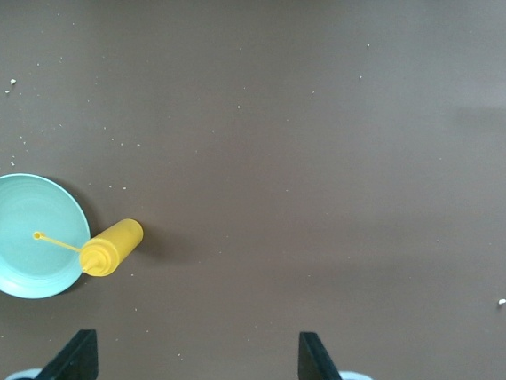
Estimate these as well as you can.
TCP lateral offset to the yellow squeeze bottle at pixel [106, 250]	Left: 13 cm.
remaining gripper advance to the yellow squeeze bottle at pixel [106, 250]	25 cm.
